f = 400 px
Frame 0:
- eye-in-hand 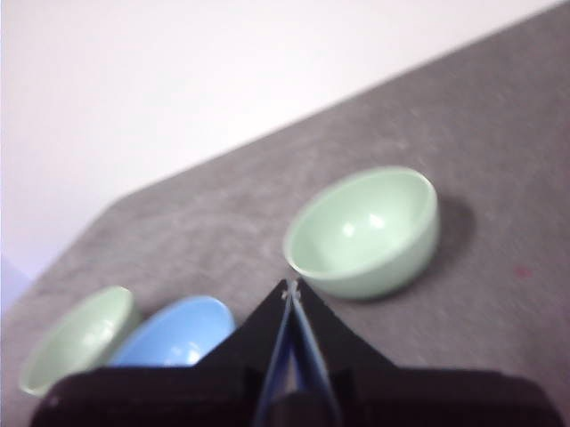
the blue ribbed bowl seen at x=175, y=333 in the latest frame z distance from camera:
0.381 m
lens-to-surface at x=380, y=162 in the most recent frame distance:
0.519 m
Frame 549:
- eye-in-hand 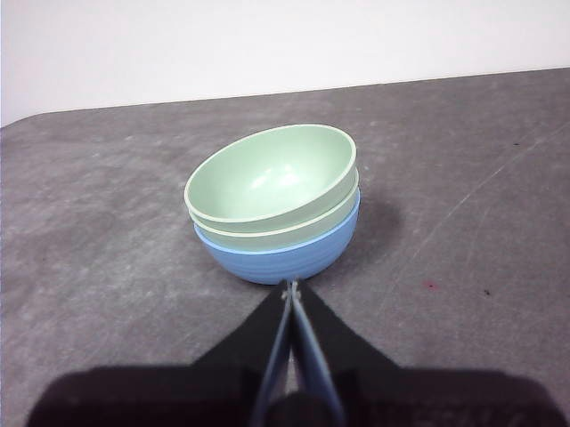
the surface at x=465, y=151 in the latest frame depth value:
0.457 m
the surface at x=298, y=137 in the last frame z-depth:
0.357 m
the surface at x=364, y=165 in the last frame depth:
0.468 m
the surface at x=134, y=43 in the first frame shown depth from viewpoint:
0.803 m
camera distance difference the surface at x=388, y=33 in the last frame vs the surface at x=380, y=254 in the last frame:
0.345 m
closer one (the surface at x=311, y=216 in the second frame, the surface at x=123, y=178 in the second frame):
the surface at x=311, y=216 in the second frame
